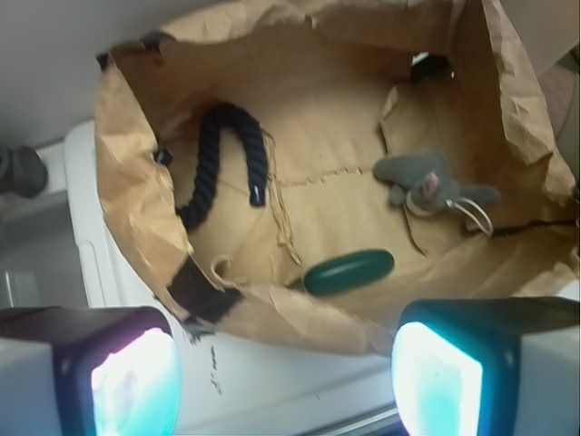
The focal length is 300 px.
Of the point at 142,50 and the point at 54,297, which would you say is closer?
the point at 142,50

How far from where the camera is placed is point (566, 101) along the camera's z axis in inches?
12.90

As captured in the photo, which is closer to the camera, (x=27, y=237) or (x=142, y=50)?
(x=142, y=50)

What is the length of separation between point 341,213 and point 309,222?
2.9 centimetres

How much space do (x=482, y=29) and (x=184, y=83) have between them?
18.8cm

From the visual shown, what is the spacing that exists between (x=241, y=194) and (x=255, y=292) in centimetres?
14.0

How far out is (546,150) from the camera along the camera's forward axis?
0.149m

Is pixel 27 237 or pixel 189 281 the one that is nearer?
pixel 189 281

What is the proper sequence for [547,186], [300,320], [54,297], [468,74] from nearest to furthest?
1. [300,320]
2. [547,186]
3. [468,74]
4. [54,297]

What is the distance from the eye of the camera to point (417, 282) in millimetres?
231

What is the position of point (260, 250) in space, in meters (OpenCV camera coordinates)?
(-0.013, 0.022, 0.237)

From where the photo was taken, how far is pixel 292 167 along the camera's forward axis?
25.5cm

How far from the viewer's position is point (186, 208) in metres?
0.230

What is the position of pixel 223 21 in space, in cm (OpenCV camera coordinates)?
(-2.7, -10.5, 15.1)

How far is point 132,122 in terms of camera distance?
13.6cm

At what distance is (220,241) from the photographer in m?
0.241

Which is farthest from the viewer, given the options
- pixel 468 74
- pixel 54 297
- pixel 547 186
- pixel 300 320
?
pixel 54 297

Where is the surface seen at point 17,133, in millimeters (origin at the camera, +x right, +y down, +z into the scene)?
(-226, -78, 242)

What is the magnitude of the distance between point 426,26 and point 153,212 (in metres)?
0.201

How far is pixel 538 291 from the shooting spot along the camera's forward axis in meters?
0.125

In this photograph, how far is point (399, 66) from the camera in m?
0.257

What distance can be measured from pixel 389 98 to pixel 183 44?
166 millimetres

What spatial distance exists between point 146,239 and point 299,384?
169 mm
